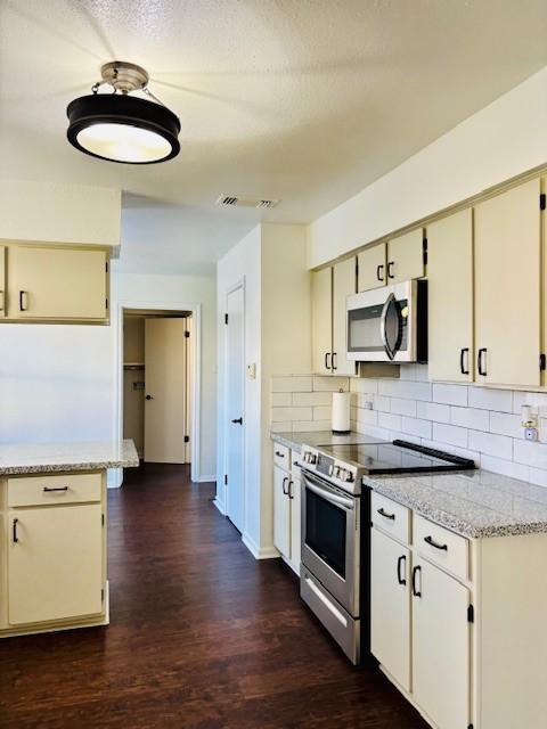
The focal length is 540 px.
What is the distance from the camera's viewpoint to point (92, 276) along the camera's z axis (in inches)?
125

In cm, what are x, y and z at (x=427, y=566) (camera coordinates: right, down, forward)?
(58, 77, 203)

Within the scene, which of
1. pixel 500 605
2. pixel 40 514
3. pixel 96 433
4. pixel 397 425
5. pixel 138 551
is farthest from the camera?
pixel 96 433

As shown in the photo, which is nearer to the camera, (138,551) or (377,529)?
(377,529)

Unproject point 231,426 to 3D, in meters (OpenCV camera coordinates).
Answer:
(-0.38, 0.57, 4.90)

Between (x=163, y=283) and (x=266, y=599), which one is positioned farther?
(x=163, y=283)

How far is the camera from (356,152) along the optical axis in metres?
2.67

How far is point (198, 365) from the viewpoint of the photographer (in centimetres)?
638

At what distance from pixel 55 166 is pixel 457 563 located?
268cm

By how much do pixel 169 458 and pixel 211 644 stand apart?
17.0 ft

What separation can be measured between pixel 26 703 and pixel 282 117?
8.95 ft

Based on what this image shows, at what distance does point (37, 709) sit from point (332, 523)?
154cm

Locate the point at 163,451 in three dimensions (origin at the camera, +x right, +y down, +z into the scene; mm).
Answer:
(-1600, 1268, 7801)

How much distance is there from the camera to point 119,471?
627cm

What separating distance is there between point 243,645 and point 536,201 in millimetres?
2452

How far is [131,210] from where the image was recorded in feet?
12.0

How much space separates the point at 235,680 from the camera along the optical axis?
2.44 metres

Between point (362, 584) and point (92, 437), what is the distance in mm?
4045

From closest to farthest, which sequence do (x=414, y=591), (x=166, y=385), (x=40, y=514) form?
(x=414, y=591) < (x=40, y=514) < (x=166, y=385)

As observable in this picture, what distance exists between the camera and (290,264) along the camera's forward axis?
4051 mm

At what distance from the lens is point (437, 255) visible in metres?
2.58

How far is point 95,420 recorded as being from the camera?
5.80 meters
